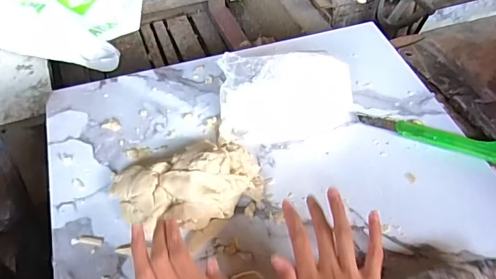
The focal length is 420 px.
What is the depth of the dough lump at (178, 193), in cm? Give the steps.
Edges: (122, 211), (260, 166)
True size ≈ 15.4 cm
Apparent size = √((260 − 122)² + (211 − 166)²) = 145 px
Depth = focal length × true size / apparent size = 420 × 15.4 / 145 = 44.6 cm
